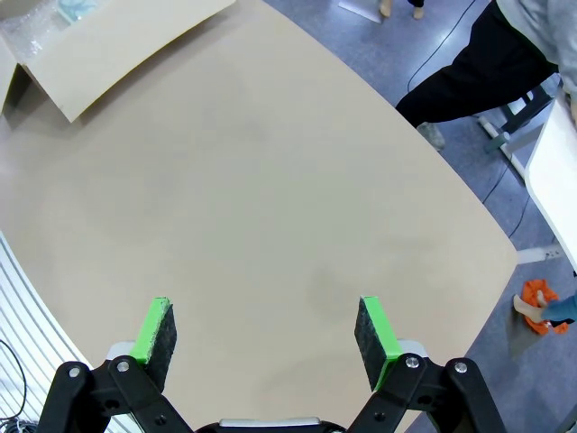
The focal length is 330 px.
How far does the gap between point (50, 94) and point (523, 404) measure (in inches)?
94.74

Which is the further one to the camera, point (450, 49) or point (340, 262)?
point (450, 49)

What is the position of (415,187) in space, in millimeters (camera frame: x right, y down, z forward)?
(195, -55, 476)

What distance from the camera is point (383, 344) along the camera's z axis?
0.340ft

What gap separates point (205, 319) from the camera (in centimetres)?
39.1

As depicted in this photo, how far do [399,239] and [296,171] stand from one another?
0.178 meters

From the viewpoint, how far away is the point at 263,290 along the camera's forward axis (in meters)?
0.410

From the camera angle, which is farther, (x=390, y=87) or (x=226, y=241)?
(x=390, y=87)

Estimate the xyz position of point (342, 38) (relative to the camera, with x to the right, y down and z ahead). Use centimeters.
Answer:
(30.2, -105.0, 163.4)

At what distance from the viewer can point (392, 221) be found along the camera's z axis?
1.502ft

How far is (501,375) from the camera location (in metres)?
1.389

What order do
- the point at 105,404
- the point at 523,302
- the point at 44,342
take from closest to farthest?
the point at 105,404 → the point at 44,342 → the point at 523,302

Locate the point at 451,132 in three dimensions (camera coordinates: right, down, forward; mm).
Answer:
(898, -503, 1606)

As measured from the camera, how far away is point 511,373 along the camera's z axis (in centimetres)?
140.3

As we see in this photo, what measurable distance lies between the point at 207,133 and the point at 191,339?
27.5 centimetres

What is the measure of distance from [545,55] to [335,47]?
3.961 ft

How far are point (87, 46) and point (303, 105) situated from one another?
1.089ft

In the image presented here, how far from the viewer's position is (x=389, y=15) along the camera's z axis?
1750 mm

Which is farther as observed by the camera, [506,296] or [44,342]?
[506,296]

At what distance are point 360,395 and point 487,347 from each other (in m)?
1.443

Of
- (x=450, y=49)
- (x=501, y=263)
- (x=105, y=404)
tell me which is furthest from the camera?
(x=450, y=49)

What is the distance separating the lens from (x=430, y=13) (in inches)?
73.15

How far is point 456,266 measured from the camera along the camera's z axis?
0.462m
